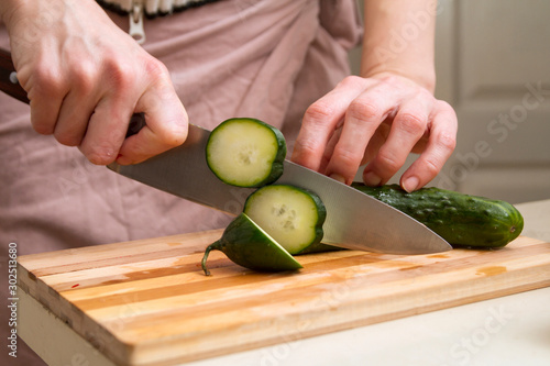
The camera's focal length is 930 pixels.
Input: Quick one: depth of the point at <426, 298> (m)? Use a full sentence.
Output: The z-distance from the camera to the point at <426, 298> is 0.442 m.
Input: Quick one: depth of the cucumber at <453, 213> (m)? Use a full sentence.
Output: The z-distance from the camera to the cucumber at <453, 213> is 0.525 m.
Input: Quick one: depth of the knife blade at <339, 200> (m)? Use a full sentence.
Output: The z-distance from the camera to the knife blade at <339, 200> is 0.501 m.
